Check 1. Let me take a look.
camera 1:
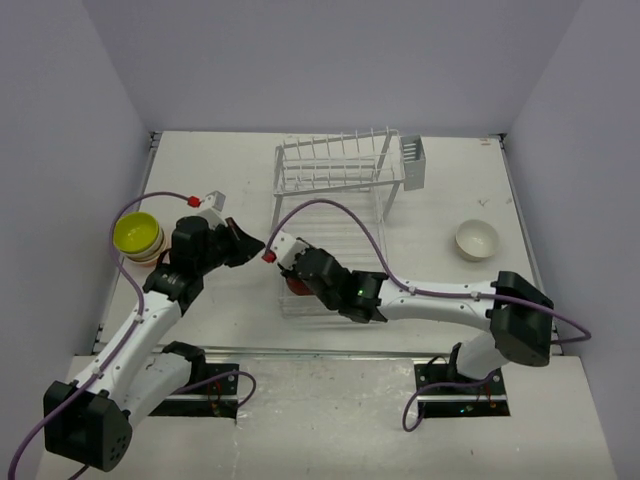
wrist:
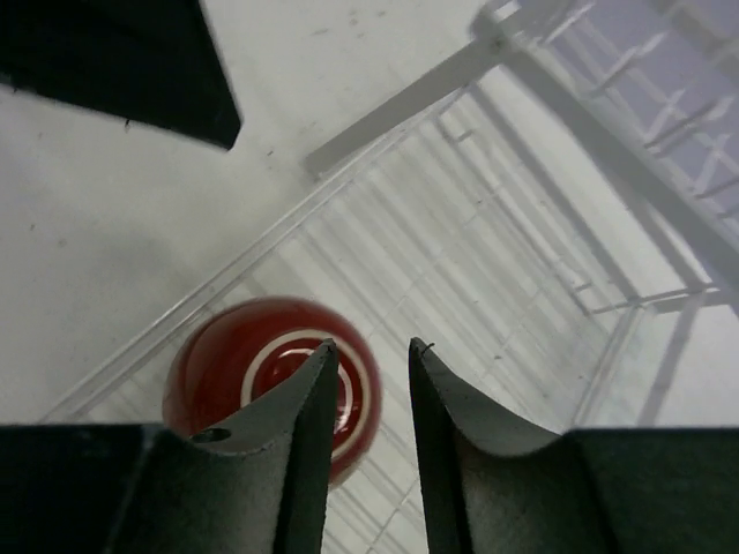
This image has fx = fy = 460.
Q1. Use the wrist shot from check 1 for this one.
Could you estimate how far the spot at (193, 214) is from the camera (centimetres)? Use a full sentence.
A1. Looking through the camera, the spot at (193, 214) is about 30.4 cm away.

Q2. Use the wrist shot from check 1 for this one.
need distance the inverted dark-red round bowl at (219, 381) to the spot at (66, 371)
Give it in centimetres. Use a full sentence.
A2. The distance of the inverted dark-red round bowl at (219, 381) from the spot at (66, 371) is about 12.0 cm.

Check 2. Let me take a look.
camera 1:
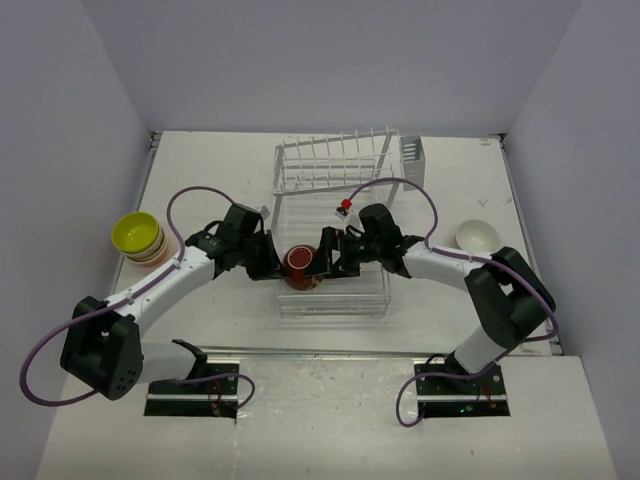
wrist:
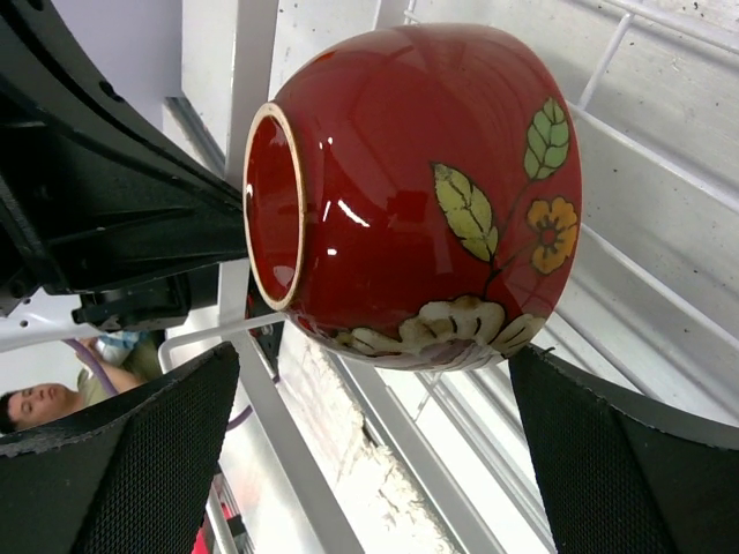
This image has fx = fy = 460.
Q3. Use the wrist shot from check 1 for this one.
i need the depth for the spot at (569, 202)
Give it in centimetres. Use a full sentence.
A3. Relative to the camera, the spot at (569, 202) sits at a depth of 40.7 cm.

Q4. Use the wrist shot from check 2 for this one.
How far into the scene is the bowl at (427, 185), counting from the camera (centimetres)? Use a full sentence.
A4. The bowl at (427, 185) has a depth from the camera of 9.4 cm.

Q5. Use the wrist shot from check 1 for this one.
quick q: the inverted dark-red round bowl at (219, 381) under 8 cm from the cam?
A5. no

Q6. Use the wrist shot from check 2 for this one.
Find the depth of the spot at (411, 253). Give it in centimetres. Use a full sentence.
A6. Seen from the camera, the spot at (411, 253) lies at a depth of 9.8 cm.

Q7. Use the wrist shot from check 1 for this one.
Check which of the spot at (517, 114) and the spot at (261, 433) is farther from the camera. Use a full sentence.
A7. Of the spot at (517, 114) and the spot at (261, 433), the one sitting further away is the spot at (517, 114).

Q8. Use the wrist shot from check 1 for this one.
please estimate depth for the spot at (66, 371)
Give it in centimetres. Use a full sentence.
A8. The spot at (66, 371) lies at roughly 25.0 cm from the camera.

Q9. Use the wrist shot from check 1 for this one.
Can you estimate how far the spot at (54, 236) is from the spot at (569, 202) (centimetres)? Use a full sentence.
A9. A string stretched from the spot at (569, 202) to the spot at (54, 236) would measure 39.2 cm.

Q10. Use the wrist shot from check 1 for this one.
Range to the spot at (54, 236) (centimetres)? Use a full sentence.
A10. The spot at (54, 236) appears at a camera distance of 26.3 cm.

